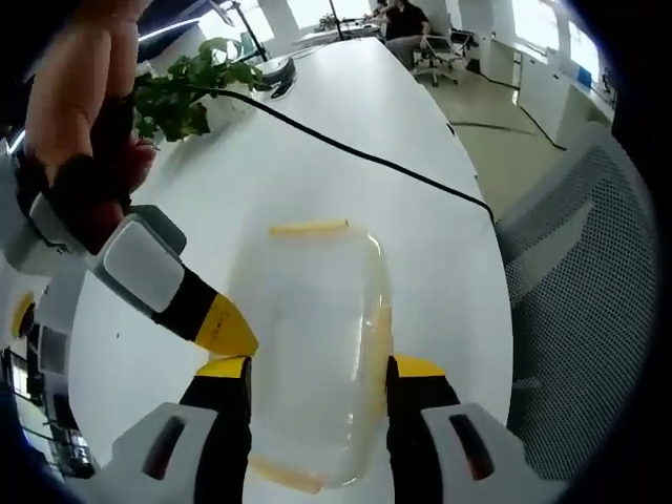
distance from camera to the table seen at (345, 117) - 364 millimeters.
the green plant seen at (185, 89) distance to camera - 339 millimeters.
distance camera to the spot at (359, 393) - 163 millimeters.
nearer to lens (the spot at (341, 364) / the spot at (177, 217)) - The spot at (341, 364).
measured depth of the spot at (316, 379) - 177 millimeters.
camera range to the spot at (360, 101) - 387 millimeters.
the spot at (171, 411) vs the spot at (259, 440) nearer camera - The spot at (171, 411).
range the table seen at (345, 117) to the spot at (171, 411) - 453 millimeters.
